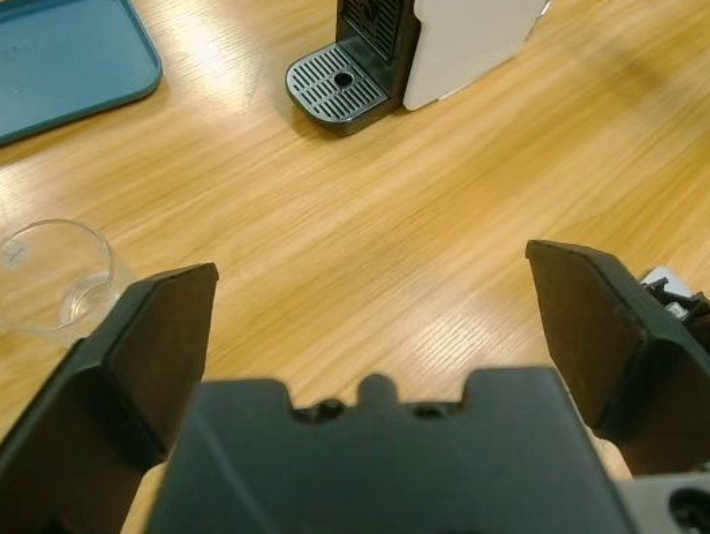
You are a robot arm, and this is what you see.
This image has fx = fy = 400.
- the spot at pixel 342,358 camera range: 12.4 inches
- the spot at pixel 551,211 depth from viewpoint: 15.6 inches
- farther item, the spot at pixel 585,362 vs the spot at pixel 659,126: the spot at pixel 659,126
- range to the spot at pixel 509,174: 16.0 inches
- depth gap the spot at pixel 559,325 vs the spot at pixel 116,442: 0.8 inches
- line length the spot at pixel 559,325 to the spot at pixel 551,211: 13.2 inches
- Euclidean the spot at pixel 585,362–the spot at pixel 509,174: 13.9 inches
